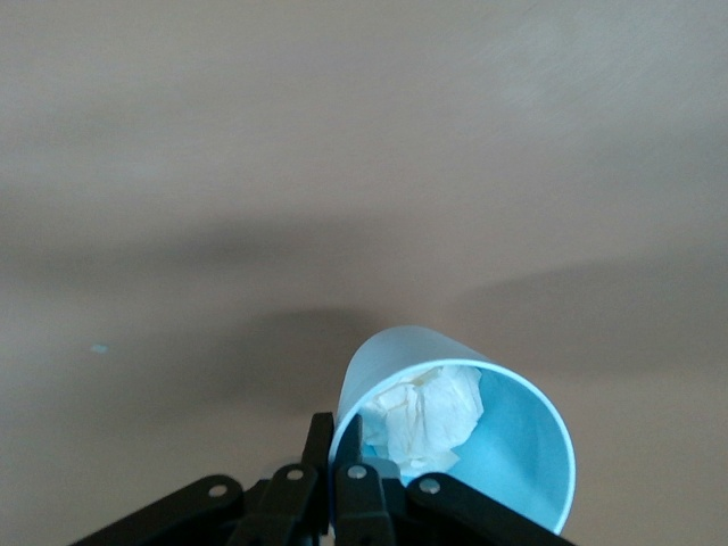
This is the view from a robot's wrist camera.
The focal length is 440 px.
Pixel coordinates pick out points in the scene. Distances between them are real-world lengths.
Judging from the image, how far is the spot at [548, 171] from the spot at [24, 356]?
37.6 centimetres
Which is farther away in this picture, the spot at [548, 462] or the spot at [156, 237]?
The spot at [156, 237]
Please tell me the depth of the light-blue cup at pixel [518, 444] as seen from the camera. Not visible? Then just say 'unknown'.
16.8 centimetres
